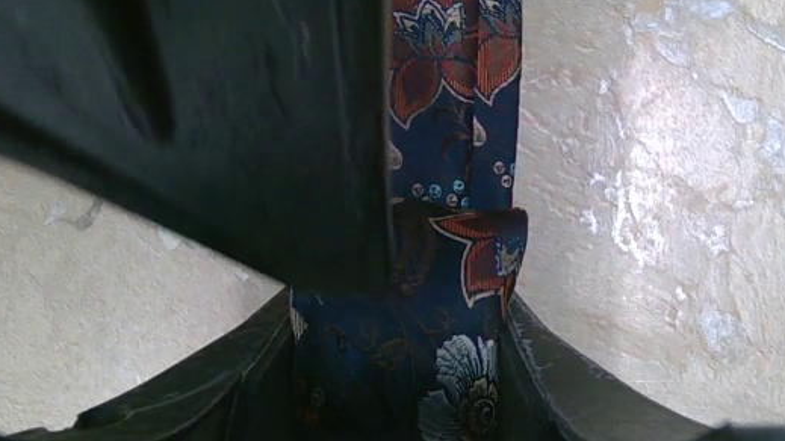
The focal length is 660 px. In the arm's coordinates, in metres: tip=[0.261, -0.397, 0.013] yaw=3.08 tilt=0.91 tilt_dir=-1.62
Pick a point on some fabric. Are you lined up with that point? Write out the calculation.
Fabric: pixel (395, 366)
Where the gripper would land if lowered vertically: (405, 287)
Error right in the image ≈ 0.002 m
Error up in the image ≈ -0.009 m
Image right, in the arm's axes = (cos(yaw), sin(yaw)) = (cos(3.08), sin(3.08)) = (-0.998, 0.062)
Image up, in the arm's axes = (-sin(yaw), cos(yaw)) = (-0.062, -0.998)
Move = error right × image right + error up × image up = 0.002 × (-0.998, 0.062) + (-0.009) × (-0.062, -0.998) = (-0.001, 0.009) m
Goal = tip + move = (0.261, -0.397) + (-0.001, 0.009) = (0.260, -0.388) m
Distance to move = √((-0.001)² + 0.009²) = 0.009 m
Lined up (within 0.02 m)? 0.009 < 0.02, so yes
